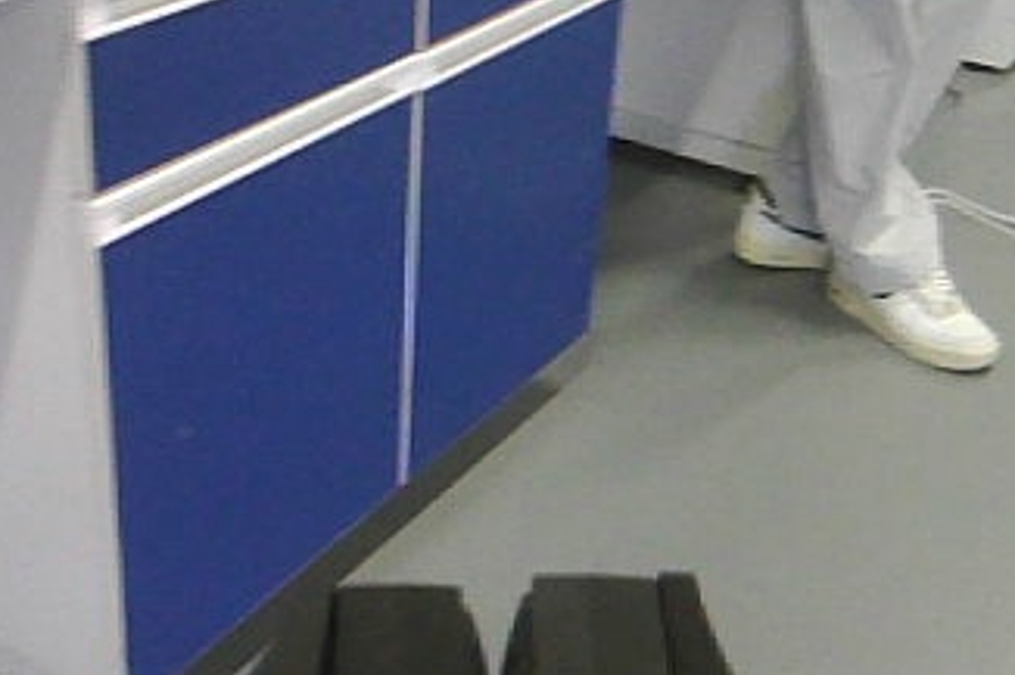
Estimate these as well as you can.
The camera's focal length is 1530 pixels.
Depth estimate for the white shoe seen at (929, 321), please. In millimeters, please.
2005
